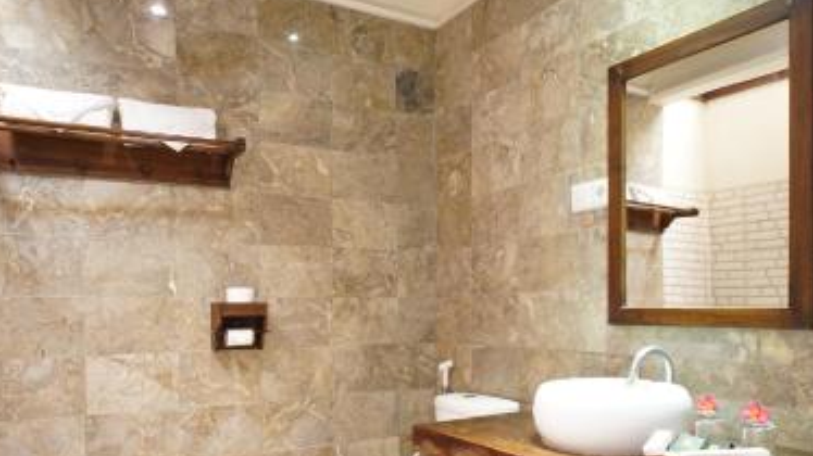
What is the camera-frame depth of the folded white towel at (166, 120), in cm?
239.1
